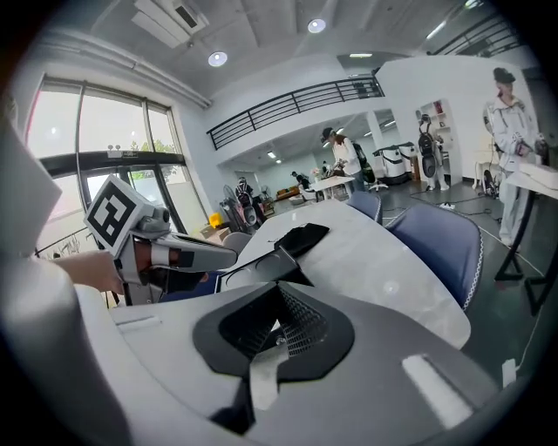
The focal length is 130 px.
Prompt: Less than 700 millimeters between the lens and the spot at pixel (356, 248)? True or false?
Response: true

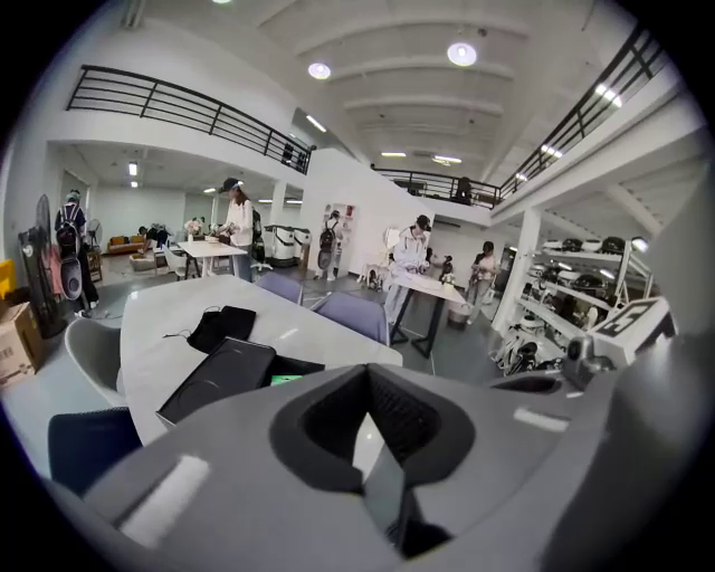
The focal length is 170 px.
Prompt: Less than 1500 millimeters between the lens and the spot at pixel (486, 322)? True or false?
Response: false

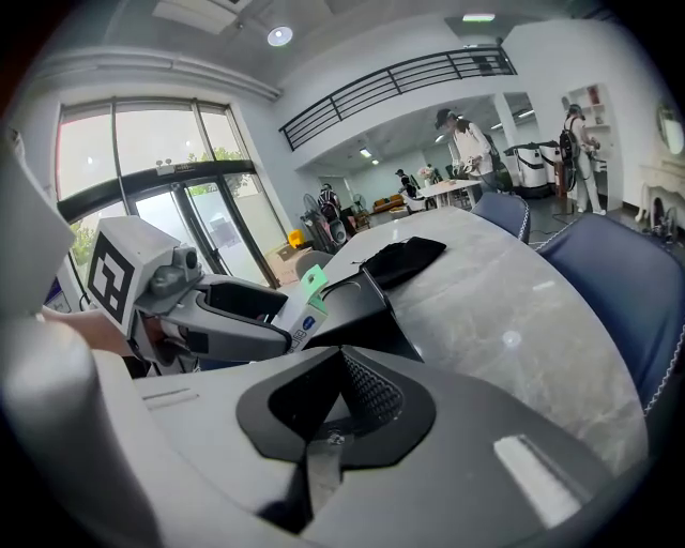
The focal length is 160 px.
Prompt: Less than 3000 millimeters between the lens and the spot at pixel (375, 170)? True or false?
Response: false

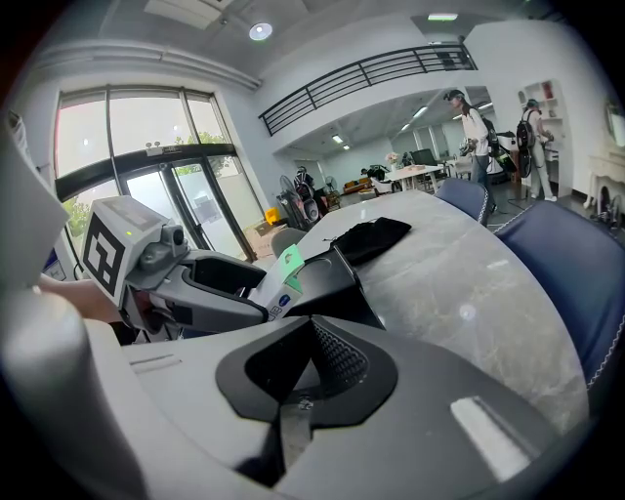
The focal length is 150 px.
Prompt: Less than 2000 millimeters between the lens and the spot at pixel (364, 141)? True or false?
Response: false

